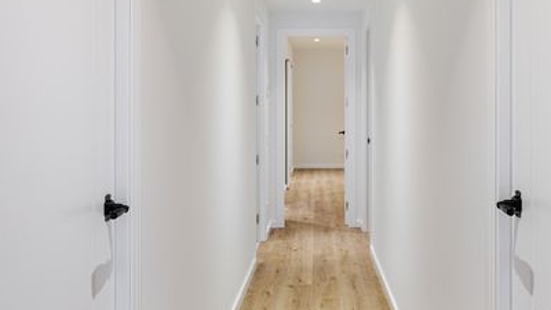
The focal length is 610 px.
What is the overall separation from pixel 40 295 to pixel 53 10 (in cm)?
52

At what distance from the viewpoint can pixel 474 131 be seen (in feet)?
5.85

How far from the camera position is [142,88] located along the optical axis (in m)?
1.71

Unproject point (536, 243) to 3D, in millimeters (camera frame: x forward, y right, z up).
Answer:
(1345, 592, -200)

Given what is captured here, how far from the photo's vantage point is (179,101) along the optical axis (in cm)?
228

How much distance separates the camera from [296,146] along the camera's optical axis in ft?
42.8

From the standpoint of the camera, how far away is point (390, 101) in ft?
13.0

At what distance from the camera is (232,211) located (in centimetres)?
376

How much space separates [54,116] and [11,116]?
0.18 meters

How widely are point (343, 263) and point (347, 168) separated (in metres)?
1.68

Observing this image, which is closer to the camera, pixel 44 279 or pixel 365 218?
pixel 44 279

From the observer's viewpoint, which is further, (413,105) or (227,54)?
(227,54)

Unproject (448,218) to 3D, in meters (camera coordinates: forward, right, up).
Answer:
(2.21, 0.64, -0.23)

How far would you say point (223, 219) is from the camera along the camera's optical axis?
3423mm

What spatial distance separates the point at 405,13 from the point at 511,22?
6.13 ft

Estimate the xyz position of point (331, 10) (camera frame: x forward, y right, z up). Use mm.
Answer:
(6276, 575, 1470)

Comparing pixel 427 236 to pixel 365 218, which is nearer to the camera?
pixel 427 236

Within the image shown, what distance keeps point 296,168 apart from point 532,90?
11610 millimetres

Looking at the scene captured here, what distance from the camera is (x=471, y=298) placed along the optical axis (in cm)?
180

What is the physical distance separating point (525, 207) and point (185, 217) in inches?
53.1

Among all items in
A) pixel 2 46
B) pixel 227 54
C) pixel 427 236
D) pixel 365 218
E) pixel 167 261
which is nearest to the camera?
pixel 2 46

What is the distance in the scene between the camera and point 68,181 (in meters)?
1.25

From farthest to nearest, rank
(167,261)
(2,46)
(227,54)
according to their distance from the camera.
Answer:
(227,54) > (167,261) > (2,46)
